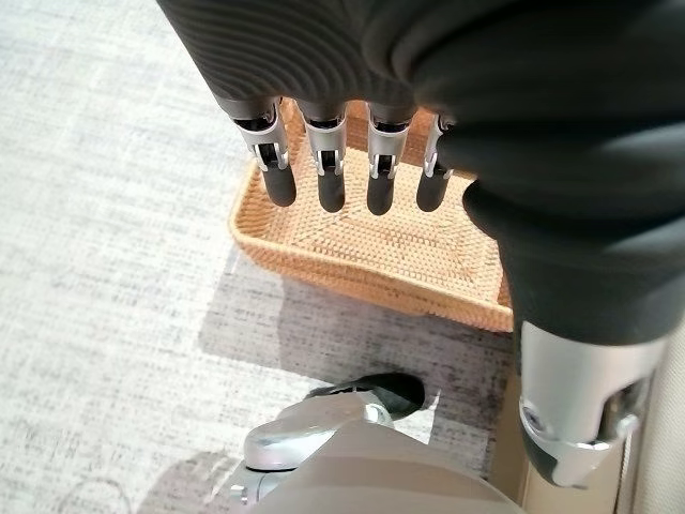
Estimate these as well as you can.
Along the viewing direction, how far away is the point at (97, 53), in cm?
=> 66.0 centimeters.
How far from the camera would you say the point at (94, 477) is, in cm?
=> 48.8 centimeters.
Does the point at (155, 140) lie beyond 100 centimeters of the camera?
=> No.
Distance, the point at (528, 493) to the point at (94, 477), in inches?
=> 23.0 inches.
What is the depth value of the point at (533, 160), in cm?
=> 5.1 centimeters.
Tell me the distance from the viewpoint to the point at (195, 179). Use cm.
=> 61.1 centimeters.
